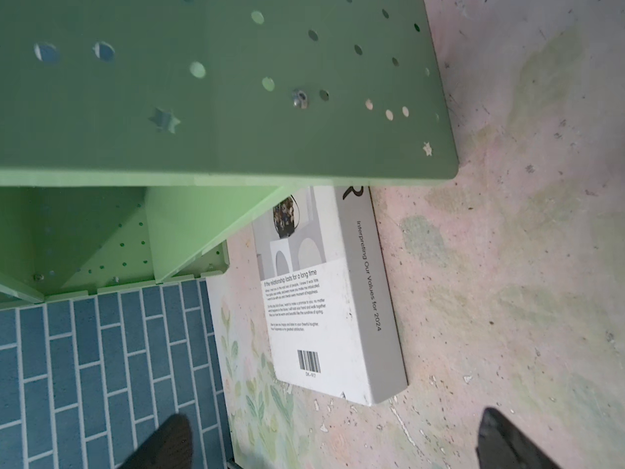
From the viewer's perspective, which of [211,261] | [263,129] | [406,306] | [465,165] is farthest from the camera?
[211,261]

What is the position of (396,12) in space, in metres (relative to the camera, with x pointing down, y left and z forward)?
(-0.133, -0.054, 0.212)

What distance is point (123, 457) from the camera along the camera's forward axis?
673 millimetres

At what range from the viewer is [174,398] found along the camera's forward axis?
2.434 feet

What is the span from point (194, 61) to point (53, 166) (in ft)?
0.201

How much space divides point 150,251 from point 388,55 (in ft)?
1.670

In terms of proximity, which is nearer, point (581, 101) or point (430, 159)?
point (581, 101)

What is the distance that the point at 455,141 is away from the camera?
221 mm

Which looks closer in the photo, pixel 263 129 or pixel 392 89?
pixel 263 129

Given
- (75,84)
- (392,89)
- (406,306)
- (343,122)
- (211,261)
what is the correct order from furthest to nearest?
(211,261), (406,306), (392,89), (343,122), (75,84)

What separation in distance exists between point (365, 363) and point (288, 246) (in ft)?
0.435

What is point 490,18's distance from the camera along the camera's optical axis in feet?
0.644

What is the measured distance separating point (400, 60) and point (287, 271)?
0.693ft

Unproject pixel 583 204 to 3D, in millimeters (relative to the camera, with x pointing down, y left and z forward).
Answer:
(-15, -138, 164)

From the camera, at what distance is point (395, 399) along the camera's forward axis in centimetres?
29.1

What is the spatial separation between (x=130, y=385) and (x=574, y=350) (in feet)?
2.563

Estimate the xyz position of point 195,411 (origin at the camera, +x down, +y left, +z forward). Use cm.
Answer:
(36.8, 25.8, 75.4)

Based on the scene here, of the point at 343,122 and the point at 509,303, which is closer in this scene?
the point at 343,122

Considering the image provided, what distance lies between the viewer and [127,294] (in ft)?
2.469

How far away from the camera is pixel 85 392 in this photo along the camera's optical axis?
2.205 feet

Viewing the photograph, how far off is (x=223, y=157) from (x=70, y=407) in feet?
2.470

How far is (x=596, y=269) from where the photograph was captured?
0.529 feet

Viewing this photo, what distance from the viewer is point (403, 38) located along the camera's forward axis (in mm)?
211
